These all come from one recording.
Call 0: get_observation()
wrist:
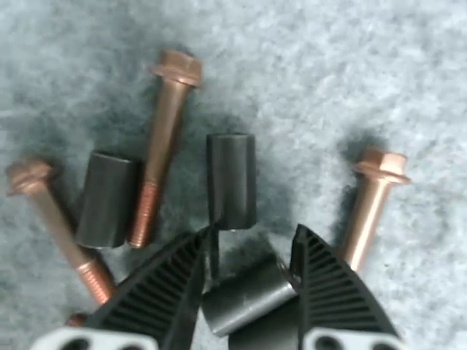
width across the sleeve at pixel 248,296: 16 mm
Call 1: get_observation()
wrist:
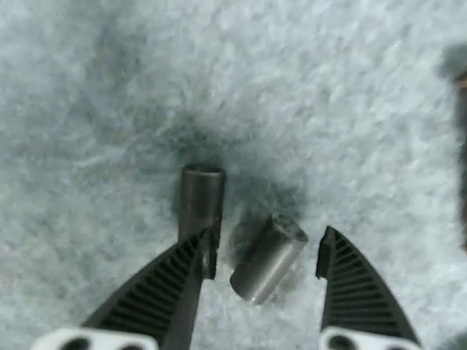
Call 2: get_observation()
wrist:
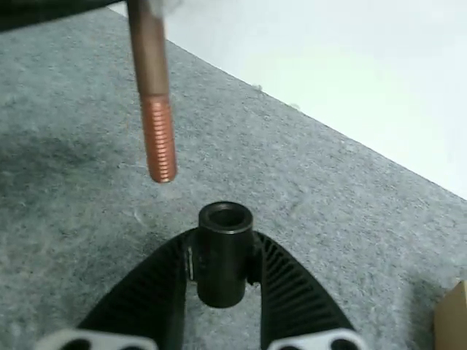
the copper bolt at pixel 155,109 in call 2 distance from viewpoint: 98 mm
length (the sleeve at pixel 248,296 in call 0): 32 mm
